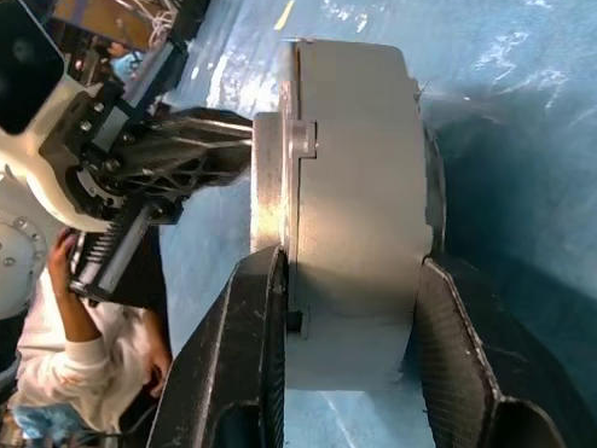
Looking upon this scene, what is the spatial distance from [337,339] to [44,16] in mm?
179

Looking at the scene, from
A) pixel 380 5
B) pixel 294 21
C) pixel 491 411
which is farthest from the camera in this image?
pixel 294 21

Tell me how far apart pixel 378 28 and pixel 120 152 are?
11.8 centimetres

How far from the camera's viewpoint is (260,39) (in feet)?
1.242

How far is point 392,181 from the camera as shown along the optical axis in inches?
3.43

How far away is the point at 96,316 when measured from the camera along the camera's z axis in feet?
3.340

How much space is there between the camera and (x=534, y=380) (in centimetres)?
6.1

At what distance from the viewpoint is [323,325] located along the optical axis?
8.9cm

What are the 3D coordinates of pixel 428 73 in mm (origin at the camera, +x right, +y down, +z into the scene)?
(43, -50, 159)

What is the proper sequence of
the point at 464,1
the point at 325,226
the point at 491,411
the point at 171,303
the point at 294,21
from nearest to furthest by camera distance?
the point at 491,411
the point at 325,226
the point at 464,1
the point at 294,21
the point at 171,303

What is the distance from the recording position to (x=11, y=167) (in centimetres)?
19.7

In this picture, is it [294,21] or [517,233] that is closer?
[517,233]

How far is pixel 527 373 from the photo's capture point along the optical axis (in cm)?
6.2

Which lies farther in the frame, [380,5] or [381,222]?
[380,5]

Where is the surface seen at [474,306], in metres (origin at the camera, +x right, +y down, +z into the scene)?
(0.026, 0.012, 0.071)

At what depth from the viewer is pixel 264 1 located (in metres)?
0.398

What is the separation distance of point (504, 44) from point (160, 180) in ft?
0.407

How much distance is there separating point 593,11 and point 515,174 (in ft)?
0.130

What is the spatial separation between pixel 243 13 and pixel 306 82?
411mm

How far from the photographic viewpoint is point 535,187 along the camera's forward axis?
0.108m

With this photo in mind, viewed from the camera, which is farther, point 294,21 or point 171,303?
point 171,303

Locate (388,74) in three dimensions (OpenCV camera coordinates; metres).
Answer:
(0.019, -0.032, 0.102)

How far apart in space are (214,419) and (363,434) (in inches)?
3.34
